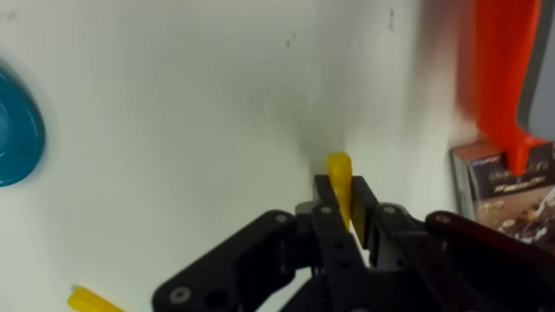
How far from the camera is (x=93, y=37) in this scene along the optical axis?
18.1cm

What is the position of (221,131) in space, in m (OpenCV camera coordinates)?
(-0.036, -0.016, 0.198)

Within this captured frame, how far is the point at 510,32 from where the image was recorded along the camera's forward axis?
121mm

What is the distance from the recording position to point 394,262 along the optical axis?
10.5cm

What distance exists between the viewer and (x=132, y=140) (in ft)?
0.674

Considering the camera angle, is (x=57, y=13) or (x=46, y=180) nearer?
(x=57, y=13)

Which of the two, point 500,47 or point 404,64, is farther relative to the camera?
point 404,64

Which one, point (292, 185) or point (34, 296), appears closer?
point (292, 185)

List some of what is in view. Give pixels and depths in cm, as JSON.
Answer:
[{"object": "printed box", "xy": [516, 203], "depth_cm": 17.7}]

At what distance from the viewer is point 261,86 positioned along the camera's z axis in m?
0.184

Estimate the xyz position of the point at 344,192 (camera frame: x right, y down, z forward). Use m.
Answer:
(0.033, 0.018, 0.160)

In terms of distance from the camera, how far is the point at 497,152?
0.169 m

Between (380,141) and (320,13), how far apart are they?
8.1cm

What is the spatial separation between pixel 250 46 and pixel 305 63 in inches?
1.24

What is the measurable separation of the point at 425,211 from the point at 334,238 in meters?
0.132

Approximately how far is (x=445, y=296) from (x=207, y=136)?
15.8 cm

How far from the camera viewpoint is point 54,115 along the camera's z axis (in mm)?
203

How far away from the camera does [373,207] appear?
0.434ft
